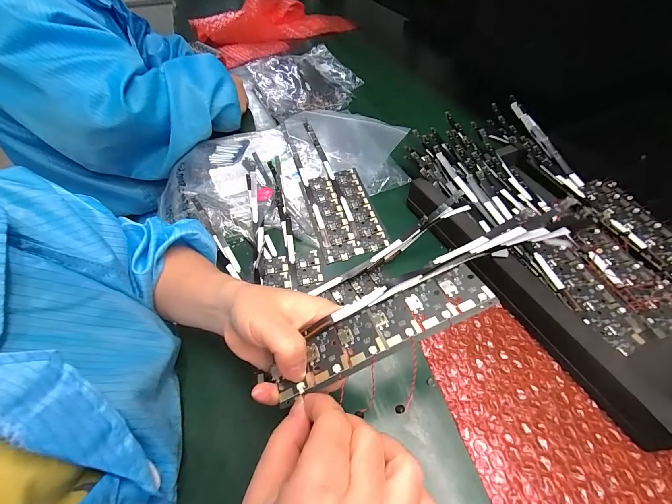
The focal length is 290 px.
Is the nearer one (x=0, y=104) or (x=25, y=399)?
(x=25, y=399)

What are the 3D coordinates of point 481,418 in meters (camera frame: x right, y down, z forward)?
(0.109, 0.125, 0.222)

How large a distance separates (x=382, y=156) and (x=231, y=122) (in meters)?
0.275

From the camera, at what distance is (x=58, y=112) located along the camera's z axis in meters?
0.370

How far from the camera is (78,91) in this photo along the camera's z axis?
0.363 meters

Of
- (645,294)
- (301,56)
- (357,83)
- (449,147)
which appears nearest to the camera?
(645,294)

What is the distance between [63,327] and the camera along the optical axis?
0.565ft

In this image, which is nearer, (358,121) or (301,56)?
(358,121)

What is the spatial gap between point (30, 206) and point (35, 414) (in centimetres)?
12.2

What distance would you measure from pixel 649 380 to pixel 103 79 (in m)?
0.613

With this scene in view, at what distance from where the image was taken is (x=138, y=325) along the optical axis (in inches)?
8.29

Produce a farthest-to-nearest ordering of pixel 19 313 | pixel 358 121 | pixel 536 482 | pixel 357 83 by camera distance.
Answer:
pixel 357 83 → pixel 358 121 → pixel 536 482 → pixel 19 313

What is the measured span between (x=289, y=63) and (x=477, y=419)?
2.373 ft

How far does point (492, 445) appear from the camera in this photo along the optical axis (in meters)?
0.212

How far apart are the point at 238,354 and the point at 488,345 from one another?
20.6 centimetres

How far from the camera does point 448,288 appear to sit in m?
0.173

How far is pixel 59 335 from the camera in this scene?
169 millimetres

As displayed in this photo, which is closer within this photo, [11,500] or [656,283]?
[11,500]

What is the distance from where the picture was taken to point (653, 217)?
30.1 cm

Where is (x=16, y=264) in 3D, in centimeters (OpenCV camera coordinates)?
(-16.8, 0.6, 15.5)

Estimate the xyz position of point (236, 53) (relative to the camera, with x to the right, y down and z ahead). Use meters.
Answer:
(-0.266, -0.528, 0.784)

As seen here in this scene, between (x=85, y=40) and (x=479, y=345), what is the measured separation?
1.818 feet

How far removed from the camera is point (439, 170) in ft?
1.129
